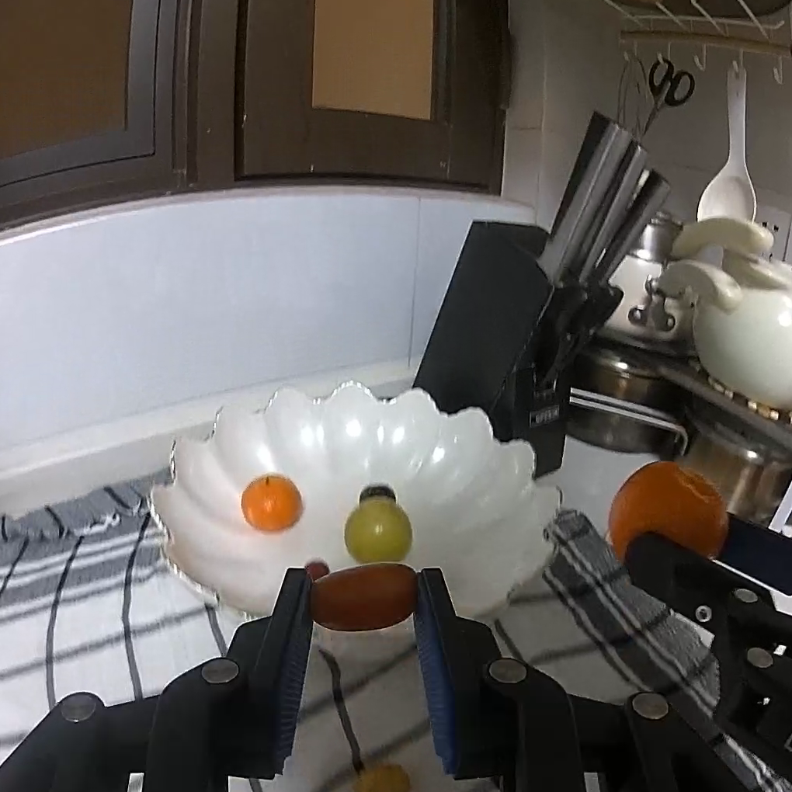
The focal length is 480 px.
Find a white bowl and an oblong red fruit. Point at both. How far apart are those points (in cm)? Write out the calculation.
White bowl: at (446, 438), depth ≈ 41.3 cm
Oblong red fruit: at (366, 595), depth ≈ 11.2 cm
Offset across the image ≈ 8.9 cm
Depth offset = 41.3 - 11.2 = 30.1 cm
Distance = √(offset across the image² + depth offset²) = √(8.9² + 30.1²) = 31.4 cm
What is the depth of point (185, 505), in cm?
32.3
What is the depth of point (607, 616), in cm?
29.8
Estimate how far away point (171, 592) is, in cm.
31.2
